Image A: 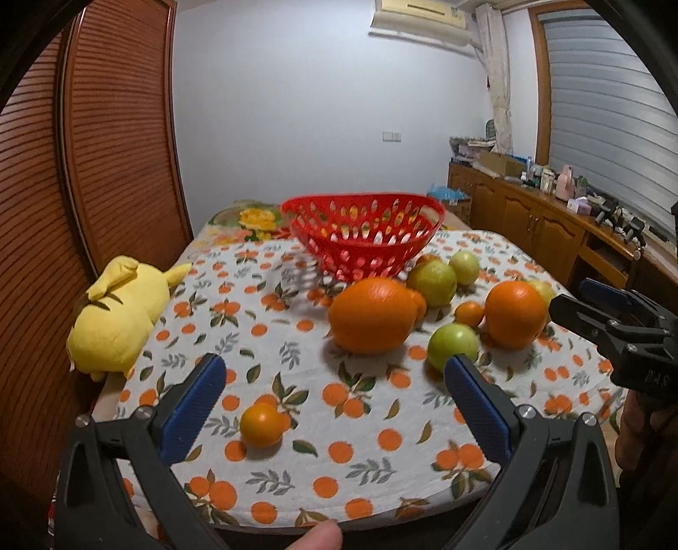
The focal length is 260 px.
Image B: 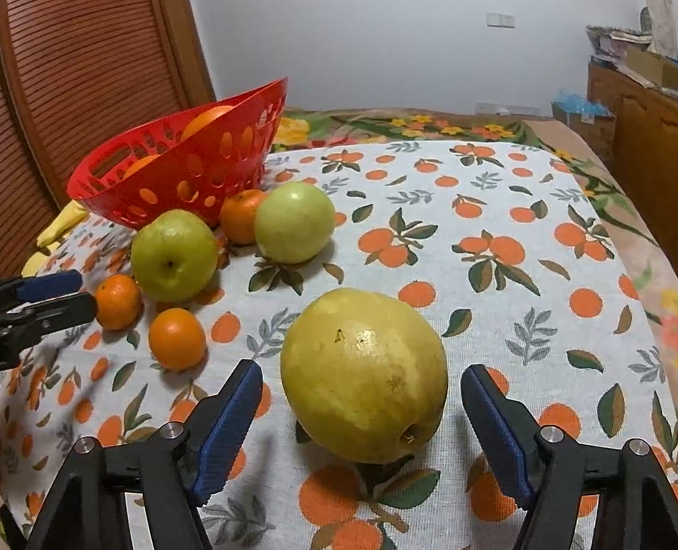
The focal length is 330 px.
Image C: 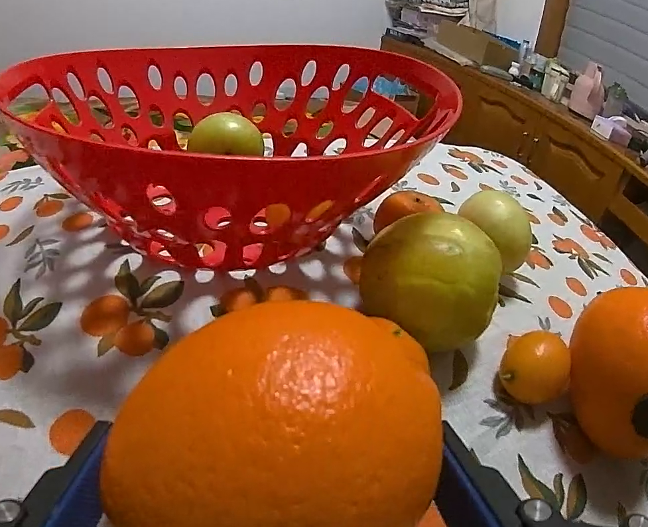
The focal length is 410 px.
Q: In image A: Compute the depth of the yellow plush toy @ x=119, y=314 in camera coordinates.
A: The camera is separated from the yellow plush toy @ x=119, y=314 by 439 mm.
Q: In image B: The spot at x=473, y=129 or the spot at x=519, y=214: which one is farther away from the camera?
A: Given the spot at x=473, y=129 and the spot at x=519, y=214, the farther one from the lens is the spot at x=473, y=129.
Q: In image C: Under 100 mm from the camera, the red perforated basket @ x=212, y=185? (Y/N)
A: N.
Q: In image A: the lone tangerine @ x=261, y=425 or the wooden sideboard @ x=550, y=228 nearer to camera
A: Between the lone tangerine @ x=261, y=425 and the wooden sideboard @ x=550, y=228, the one that comes first in depth is the lone tangerine.
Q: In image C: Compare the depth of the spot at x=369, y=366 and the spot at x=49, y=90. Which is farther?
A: For the spot at x=369, y=366 versus the spot at x=49, y=90, the deeper object is the spot at x=49, y=90.
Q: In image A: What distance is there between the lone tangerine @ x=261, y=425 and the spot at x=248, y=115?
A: The Euclidean distance from the lone tangerine @ x=261, y=425 to the spot at x=248, y=115 measures 2276 mm.
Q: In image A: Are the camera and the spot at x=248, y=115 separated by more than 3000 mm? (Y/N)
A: N.
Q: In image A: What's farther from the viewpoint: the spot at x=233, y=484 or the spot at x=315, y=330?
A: Between the spot at x=233, y=484 and the spot at x=315, y=330, the greater distance from the camera belongs to the spot at x=315, y=330.
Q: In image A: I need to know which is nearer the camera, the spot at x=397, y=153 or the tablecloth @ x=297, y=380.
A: Of the tablecloth @ x=297, y=380 and the spot at x=397, y=153, the one nearer the lens is the tablecloth @ x=297, y=380.
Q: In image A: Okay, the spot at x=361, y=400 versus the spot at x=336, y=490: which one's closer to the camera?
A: Comparing the spot at x=361, y=400 and the spot at x=336, y=490, the smaller distance from the camera belongs to the spot at x=336, y=490.
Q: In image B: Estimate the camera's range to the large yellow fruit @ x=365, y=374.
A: The camera is separated from the large yellow fruit @ x=365, y=374 by 90 mm.
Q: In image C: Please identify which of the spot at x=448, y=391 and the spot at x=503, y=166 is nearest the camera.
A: When the spot at x=448, y=391 and the spot at x=503, y=166 are compared by distance to the camera, the closer is the spot at x=448, y=391.
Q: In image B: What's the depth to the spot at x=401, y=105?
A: From where the picture was taken, the spot at x=401, y=105 is about 1919 mm away.
